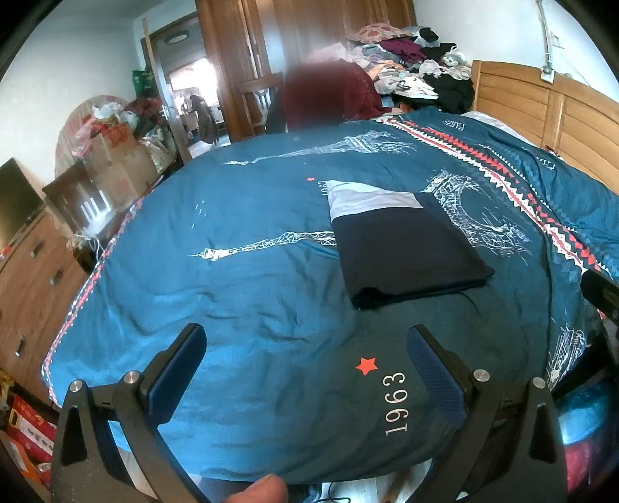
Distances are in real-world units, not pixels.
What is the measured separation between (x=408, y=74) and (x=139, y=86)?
2747mm

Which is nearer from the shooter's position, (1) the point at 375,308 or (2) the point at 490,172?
(1) the point at 375,308

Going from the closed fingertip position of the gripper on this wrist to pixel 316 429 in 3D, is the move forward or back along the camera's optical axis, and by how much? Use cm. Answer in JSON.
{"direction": "forward", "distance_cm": 10.0}

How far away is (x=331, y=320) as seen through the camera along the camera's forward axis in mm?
349

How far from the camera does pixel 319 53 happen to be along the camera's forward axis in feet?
4.69

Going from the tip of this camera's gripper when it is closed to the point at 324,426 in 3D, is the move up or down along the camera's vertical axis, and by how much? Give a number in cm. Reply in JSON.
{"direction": "down", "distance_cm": 16.7}

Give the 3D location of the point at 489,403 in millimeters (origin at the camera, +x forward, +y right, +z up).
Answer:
(48, 57, -46)

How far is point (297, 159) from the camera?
0.86 m

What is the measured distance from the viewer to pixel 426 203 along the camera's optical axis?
0.51m

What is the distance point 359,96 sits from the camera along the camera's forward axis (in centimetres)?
131.0

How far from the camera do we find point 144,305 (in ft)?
1.31

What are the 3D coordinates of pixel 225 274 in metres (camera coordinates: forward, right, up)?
(0.450, -0.164, -0.034)

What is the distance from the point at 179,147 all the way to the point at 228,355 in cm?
256.3

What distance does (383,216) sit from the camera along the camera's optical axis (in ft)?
1.56

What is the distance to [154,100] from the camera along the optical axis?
1694mm

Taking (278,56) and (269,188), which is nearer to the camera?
(269,188)

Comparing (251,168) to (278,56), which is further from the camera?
(278,56)

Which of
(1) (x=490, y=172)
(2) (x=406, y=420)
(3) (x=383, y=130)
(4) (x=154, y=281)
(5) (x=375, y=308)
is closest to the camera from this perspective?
(2) (x=406, y=420)

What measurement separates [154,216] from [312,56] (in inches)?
73.41

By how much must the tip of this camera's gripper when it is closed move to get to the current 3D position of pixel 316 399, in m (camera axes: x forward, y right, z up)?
(0.130, 0.010, -0.142)

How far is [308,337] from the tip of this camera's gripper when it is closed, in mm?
216

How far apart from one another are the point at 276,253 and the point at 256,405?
294 mm

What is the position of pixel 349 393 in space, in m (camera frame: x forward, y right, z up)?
(0.261, 0.051, -0.170)

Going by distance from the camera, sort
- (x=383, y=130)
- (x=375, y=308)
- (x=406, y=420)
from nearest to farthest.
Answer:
(x=406, y=420), (x=375, y=308), (x=383, y=130)

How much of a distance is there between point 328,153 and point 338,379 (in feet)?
2.68

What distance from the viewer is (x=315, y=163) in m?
0.80

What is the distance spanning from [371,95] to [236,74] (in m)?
1.25
